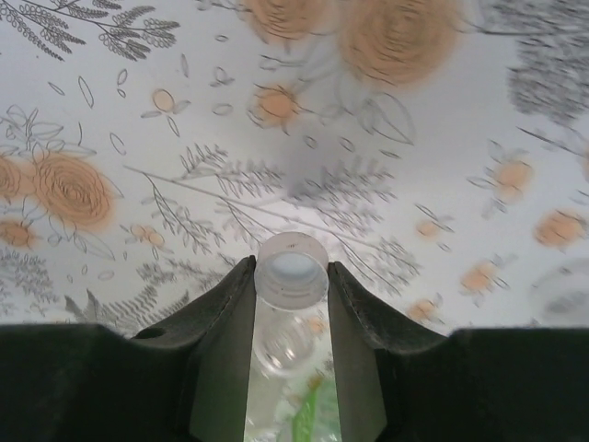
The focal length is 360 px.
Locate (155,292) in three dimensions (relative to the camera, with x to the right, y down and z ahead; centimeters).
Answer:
(-8.6, 4.5, 22.1)

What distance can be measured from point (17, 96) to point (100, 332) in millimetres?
179

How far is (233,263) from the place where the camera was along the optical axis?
20.0 centimetres

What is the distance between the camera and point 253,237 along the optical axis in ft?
0.62

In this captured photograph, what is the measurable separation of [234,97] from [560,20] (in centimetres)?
12.0

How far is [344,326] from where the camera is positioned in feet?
0.29

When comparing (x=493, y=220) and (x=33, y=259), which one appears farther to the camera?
(x=33, y=259)

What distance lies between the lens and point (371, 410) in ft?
0.21

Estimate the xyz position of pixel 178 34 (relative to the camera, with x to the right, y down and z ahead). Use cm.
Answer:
(-4.6, -7.2, 13.9)

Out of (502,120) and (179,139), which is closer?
(502,120)

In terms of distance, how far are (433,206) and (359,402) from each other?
4.58 inches

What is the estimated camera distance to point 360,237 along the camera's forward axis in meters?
0.18

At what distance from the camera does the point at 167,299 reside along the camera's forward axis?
223mm

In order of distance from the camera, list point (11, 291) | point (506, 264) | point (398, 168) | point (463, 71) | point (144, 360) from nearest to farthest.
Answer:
point (144, 360)
point (463, 71)
point (398, 168)
point (506, 264)
point (11, 291)

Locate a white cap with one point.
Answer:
[292, 269]

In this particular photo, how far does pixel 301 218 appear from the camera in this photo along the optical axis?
17.9cm

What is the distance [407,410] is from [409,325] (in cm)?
3.1

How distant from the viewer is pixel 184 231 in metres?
0.19
